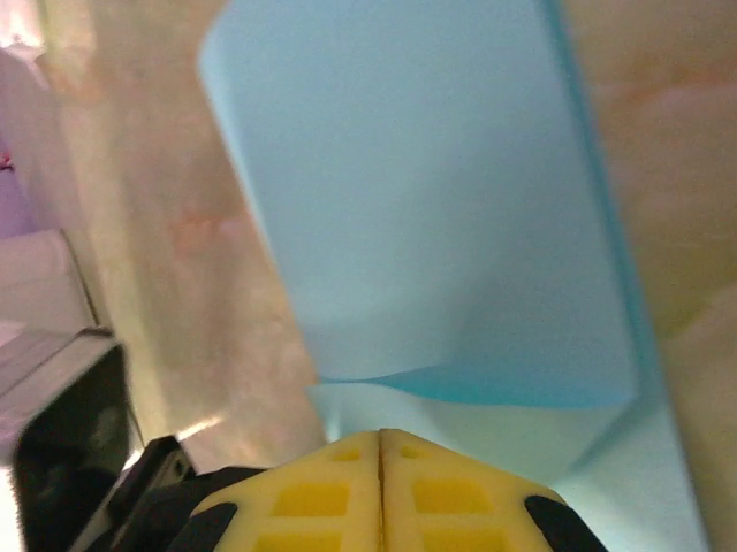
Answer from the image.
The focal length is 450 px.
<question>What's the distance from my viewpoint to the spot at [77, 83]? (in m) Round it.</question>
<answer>Around 0.26 meters.</answer>
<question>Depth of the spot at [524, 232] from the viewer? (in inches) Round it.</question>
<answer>3 inches from the camera.</answer>
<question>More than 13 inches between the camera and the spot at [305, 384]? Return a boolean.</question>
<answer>false</answer>
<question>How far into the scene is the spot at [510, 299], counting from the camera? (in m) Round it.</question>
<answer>I'd say 0.09 meters.</answer>
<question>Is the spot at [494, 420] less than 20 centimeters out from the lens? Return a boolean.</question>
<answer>true</answer>
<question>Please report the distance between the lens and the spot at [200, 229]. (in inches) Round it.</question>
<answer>7 inches or so.</answer>
